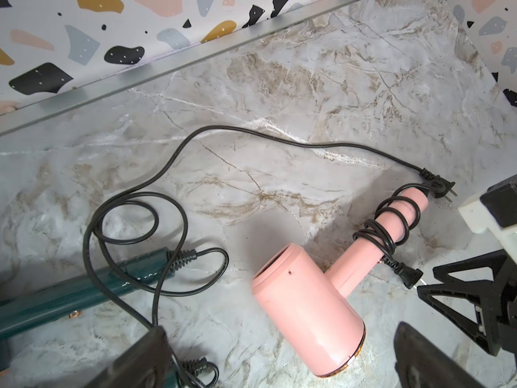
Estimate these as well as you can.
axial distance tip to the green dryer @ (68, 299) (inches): 4
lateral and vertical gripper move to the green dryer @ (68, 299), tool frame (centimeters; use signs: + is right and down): (-20, 8)
